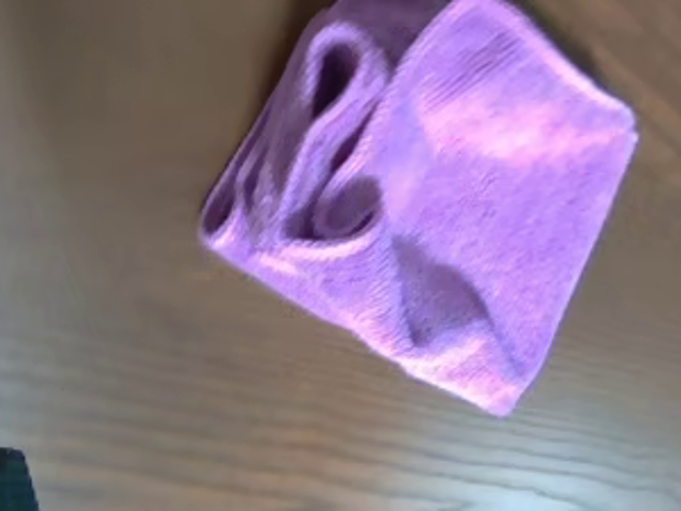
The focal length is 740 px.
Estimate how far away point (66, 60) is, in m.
0.203
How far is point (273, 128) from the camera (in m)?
0.216
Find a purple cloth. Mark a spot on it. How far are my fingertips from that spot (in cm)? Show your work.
Where the fingertips would meet: at (350, 480), depth ≈ 9.5 cm
Purple cloth: at (409, 203), depth ≈ 22.7 cm
Forward = object depth - fingertip depth = 22.7 - 9.5 = 13.2 cm
Right of the fingertips ≈ 1.7 cm
Down from the fingertips ≈ -3.9 cm
Straight-line distance = √(forward² + right² + down²) = √(13.2² + 1.7² + (-3.9)²) = 13.9 cm
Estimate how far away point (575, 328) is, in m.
0.353
